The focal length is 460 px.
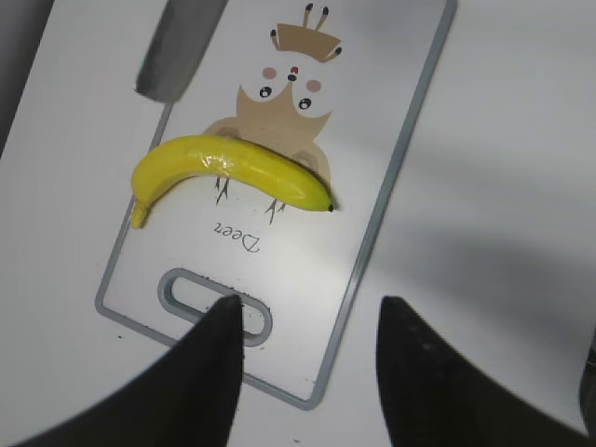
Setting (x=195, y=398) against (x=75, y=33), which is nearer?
(x=195, y=398)

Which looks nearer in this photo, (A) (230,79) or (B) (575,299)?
(B) (575,299)

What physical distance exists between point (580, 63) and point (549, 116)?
0.147ft

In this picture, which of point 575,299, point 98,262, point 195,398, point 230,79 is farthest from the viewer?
point 98,262

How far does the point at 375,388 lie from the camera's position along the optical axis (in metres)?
0.369

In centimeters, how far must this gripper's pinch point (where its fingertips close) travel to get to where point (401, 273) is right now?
26.1

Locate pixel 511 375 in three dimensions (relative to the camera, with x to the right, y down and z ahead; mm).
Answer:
(158, 124, 345)

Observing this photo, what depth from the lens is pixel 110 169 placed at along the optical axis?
1.435 feet

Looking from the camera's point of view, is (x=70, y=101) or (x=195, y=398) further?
(x=70, y=101)

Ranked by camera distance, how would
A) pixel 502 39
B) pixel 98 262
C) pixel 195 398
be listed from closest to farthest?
pixel 195 398
pixel 502 39
pixel 98 262

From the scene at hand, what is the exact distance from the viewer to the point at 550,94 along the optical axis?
1.147 ft

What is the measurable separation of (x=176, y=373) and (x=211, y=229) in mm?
330

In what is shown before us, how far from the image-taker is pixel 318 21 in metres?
0.390

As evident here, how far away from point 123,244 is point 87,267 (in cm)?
4.6

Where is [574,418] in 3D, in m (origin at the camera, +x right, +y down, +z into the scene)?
(0.198, 0.151, 0.333)

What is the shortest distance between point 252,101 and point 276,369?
9.09 inches

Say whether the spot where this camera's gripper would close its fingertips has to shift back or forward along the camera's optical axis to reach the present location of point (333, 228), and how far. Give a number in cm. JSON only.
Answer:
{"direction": "forward", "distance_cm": 25.8}

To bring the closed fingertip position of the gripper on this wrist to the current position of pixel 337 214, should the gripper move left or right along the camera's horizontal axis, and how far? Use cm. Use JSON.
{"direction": "right", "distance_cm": 2.8}

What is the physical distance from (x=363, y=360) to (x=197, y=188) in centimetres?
20.5

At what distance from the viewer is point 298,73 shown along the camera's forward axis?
1.287 feet

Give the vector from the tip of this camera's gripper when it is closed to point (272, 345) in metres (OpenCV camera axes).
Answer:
(-0.026, 0.082, 0.267)

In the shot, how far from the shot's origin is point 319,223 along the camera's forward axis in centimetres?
38.2

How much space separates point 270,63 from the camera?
1.309 feet

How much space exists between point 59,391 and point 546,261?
1.458 ft

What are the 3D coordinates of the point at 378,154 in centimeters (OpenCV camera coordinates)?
(6.4, -4.6, 37.2)

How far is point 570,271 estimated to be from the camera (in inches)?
13.35

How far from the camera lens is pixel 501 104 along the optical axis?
0.358 metres
